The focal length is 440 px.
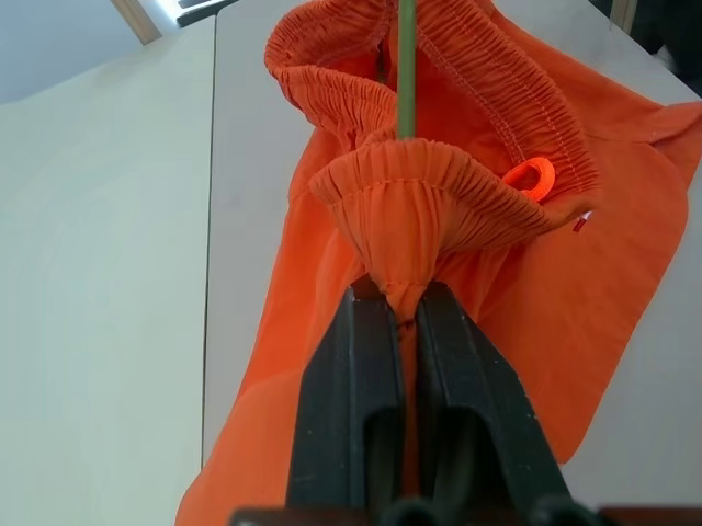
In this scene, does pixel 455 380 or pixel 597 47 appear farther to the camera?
pixel 597 47

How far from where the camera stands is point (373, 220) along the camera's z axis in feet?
0.256

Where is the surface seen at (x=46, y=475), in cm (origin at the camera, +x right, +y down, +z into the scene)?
(-21.8, 15.3, 30.6)

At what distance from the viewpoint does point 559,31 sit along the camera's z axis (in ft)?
1.260

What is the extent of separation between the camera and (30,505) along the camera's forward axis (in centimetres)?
29.7

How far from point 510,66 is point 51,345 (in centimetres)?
42.1

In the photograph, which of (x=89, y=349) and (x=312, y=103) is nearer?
(x=312, y=103)

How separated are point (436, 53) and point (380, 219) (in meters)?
0.068

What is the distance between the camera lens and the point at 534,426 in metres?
0.061

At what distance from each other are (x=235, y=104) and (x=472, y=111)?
1.354 ft

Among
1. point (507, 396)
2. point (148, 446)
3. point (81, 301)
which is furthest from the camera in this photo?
point (81, 301)

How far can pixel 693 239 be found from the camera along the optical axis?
0.786ft

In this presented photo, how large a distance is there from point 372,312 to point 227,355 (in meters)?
0.260

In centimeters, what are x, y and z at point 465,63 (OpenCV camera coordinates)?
(3.2, -5.5, 11.7)

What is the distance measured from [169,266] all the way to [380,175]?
34.2 centimetres

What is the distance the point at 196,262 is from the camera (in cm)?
36.9

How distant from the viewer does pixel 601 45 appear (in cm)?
35.9

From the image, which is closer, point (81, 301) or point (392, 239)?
point (392, 239)

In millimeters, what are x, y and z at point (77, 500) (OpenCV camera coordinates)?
(-184, 160, 286)

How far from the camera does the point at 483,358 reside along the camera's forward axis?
0.068 metres

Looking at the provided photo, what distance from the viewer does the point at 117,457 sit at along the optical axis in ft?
0.960

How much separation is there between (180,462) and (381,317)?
264 millimetres

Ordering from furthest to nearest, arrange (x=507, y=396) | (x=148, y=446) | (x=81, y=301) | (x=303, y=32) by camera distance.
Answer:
1. (x=81, y=301)
2. (x=148, y=446)
3. (x=303, y=32)
4. (x=507, y=396)
